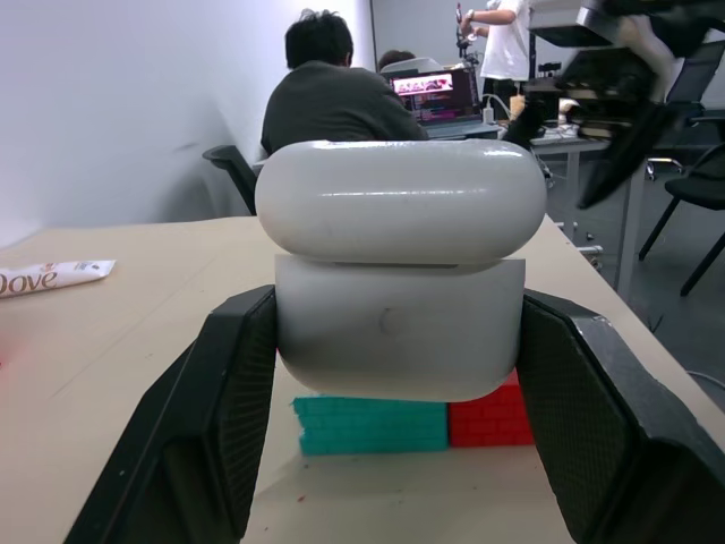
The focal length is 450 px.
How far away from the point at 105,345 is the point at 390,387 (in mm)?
384

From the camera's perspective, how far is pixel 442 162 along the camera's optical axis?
8.3 cm

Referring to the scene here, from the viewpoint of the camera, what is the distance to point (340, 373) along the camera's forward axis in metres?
0.093

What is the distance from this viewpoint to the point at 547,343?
82 mm

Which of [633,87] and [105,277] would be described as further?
[105,277]

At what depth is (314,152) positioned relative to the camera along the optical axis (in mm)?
89

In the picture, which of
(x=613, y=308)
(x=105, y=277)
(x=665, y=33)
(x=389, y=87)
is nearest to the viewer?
(x=665, y=33)

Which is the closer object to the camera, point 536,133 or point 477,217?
point 477,217

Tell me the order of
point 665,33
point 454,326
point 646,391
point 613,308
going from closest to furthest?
point 646,391 → point 454,326 → point 665,33 → point 613,308

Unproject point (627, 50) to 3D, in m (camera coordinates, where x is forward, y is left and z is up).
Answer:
(0.247, -0.151, 0.126)

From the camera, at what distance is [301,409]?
0.234 metres

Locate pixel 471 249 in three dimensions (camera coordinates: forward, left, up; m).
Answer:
(0.082, -0.020, 0.004)

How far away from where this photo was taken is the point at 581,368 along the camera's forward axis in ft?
0.225

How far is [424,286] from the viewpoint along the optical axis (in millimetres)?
86

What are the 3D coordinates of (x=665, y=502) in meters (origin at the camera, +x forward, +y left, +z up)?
(0.061, -0.043, -0.032)

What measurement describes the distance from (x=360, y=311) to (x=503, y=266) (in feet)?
0.097

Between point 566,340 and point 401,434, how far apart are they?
0.176 metres

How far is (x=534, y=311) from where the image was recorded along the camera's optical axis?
8.9 centimetres

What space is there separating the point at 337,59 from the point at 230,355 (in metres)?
1.319

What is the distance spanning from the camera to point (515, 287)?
0.089 metres

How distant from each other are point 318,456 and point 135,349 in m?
0.224

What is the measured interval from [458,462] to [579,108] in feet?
0.758

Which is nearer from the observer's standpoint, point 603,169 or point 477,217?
point 477,217
